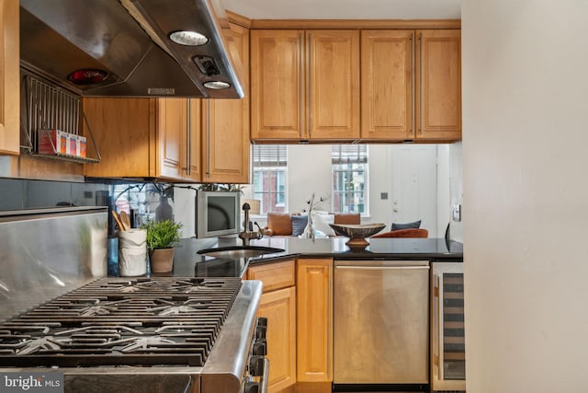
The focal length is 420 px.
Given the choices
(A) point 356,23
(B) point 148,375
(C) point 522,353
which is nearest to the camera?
(B) point 148,375

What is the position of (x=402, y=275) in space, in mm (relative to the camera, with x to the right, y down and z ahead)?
(663, 481, 2566)

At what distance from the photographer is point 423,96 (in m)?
3.01

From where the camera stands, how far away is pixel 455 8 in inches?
114

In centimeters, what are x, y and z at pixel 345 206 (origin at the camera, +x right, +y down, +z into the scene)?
(100, 19, 809)

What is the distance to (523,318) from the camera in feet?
3.33

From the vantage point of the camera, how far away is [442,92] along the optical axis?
3.01 metres

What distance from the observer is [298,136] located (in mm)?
3021

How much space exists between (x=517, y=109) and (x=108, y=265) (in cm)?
166

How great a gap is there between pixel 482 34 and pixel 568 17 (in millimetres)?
435

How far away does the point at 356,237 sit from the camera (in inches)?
114

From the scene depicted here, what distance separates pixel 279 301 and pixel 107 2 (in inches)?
67.9

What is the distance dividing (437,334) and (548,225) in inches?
70.8

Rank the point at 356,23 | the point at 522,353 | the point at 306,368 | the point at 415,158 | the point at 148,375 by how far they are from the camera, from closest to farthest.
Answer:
the point at 148,375, the point at 522,353, the point at 306,368, the point at 356,23, the point at 415,158

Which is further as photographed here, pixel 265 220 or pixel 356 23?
pixel 265 220

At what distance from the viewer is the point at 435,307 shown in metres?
2.52

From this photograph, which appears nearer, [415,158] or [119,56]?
[119,56]

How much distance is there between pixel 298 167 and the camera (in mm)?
8047

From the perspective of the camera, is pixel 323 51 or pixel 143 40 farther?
pixel 323 51

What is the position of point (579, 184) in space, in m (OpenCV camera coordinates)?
(0.54, -0.02, 0.80)

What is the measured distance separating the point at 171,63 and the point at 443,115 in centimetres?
209

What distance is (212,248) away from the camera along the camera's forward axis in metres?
2.62

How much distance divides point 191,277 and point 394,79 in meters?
2.08
